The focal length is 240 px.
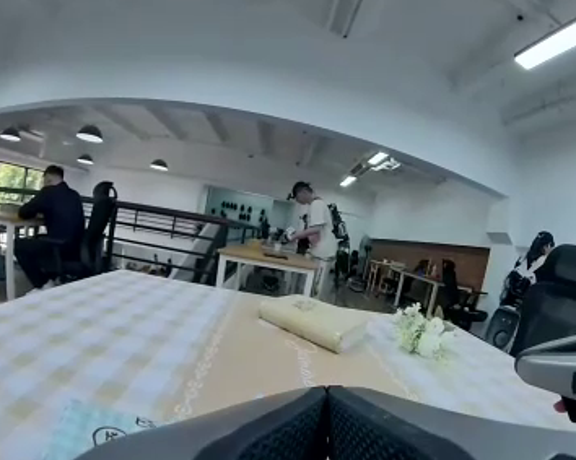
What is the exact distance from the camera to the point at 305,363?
371 mm

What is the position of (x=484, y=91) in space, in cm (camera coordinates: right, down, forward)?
(248.6, -195.6, 251.5)

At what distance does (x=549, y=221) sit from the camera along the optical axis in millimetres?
2070

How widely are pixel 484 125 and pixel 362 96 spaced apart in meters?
1.825

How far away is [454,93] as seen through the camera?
2710 mm

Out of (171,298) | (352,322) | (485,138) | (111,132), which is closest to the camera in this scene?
(352,322)

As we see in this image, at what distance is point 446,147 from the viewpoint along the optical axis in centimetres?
270.0

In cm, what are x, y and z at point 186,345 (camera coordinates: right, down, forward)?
(-17.1, 18.3, 36.6)

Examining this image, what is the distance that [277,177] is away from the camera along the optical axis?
208.32 inches

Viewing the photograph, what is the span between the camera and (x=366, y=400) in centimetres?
8.1

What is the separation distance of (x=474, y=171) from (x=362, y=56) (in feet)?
6.690

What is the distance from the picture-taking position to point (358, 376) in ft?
1.136

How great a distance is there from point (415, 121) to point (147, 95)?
311.5 centimetres

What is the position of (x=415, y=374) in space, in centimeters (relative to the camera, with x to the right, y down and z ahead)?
(23.1, 26.2, 36.2)

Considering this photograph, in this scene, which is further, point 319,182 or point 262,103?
point 319,182

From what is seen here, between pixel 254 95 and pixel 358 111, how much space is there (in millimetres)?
1160

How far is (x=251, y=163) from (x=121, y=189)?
284.9cm

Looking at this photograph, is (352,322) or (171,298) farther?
(171,298)

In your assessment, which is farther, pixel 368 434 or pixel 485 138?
pixel 485 138

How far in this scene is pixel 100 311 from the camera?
0.415 meters

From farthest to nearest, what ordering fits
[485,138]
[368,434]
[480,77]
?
[485,138]
[480,77]
[368,434]

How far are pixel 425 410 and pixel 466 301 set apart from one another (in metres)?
3.986

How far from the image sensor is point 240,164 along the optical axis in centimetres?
522.2
